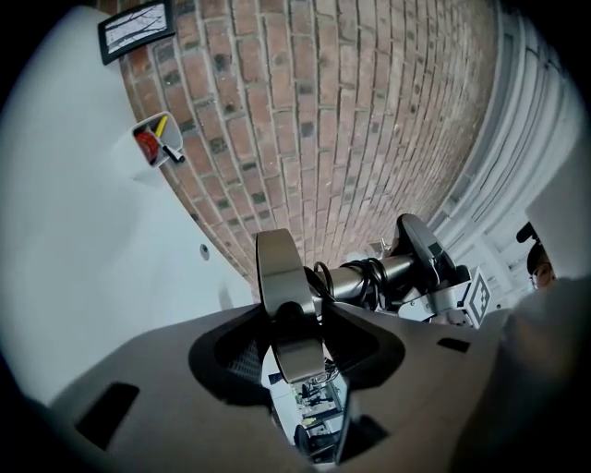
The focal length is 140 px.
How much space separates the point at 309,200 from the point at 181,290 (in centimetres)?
48.4

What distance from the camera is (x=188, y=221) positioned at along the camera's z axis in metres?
0.366

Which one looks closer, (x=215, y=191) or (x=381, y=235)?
(x=215, y=191)

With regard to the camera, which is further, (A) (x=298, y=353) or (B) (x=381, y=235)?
(B) (x=381, y=235)

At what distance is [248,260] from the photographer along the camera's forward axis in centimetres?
69.0

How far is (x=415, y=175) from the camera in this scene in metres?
0.558

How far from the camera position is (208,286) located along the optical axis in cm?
38.3

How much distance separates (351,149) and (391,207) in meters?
0.505

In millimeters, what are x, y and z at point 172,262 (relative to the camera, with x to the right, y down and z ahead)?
(-286, 61, 260)

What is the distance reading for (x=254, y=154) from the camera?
13.05 inches

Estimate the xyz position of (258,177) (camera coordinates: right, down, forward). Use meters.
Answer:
(-0.110, -0.174, 0.386)

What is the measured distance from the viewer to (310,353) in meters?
0.073

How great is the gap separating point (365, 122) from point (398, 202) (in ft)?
1.848

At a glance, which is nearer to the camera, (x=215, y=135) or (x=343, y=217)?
(x=215, y=135)

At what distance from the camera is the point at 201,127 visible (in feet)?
0.774

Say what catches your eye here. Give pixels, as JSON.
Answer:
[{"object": "cord", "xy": [373, 273]}]

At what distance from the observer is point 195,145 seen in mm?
261

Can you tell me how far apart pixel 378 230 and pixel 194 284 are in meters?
1.020
